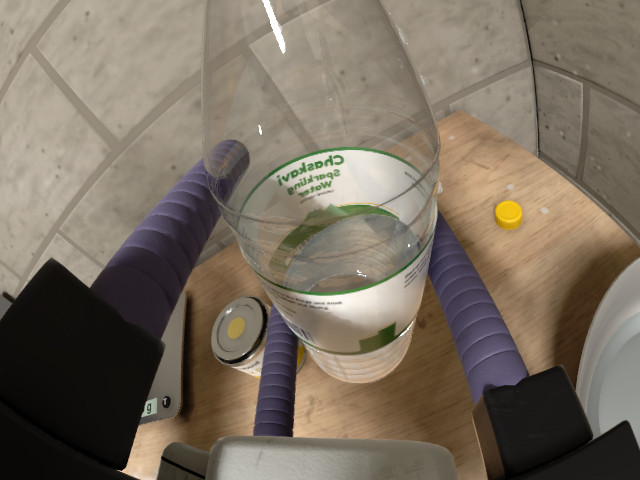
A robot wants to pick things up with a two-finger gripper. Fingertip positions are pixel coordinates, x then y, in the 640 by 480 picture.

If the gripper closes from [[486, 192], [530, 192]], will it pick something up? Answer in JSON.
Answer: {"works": false, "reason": "misses"}

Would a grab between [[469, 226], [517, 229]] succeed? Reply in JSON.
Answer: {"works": false, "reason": "slips"}

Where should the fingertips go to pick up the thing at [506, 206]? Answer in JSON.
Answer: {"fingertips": [[485, 217], [532, 218]]}

